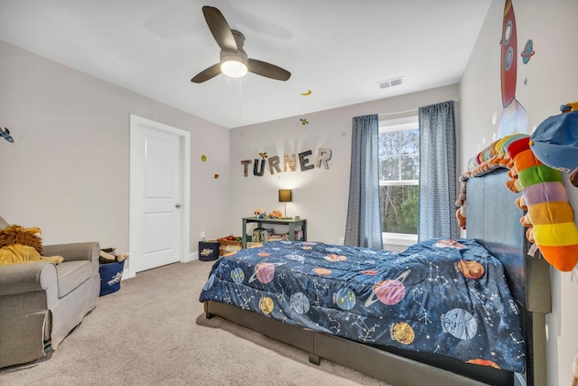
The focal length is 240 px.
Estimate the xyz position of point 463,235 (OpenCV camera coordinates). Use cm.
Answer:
(208, 50, 280)

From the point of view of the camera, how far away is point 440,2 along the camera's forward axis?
175 centimetres

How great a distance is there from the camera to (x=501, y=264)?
1169mm

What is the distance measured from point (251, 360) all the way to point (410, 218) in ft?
9.13

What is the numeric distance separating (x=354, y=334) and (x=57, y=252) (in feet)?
8.82

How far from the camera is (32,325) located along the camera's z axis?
59.9 inches

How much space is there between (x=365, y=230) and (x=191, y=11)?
3.08m

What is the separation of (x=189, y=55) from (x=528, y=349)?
3.25 m

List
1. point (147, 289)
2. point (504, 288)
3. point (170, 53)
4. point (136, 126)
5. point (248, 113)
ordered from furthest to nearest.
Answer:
point (248, 113), point (136, 126), point (147, 289), point (170, 53), point (504, 288)

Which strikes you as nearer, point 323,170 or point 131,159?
point 131,159

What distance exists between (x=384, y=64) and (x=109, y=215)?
12.4 feet

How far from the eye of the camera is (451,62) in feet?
8.24

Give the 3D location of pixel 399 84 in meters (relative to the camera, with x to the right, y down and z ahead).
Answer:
(1.40, -1.36, 2.97)

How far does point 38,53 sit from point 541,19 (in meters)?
4.04

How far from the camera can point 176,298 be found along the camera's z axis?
2.55 meters

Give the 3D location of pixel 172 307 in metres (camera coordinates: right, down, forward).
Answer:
(-1.16, 1.14, 2.33)

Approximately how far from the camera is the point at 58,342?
1663 millimetres

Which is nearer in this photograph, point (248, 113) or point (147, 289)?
point (147, 289)

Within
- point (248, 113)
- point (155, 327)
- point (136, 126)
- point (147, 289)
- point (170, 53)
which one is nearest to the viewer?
point (155, 327)

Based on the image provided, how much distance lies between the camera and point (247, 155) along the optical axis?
15.3ft

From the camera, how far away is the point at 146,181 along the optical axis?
11.5 feet

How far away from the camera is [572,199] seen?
0.88 metres
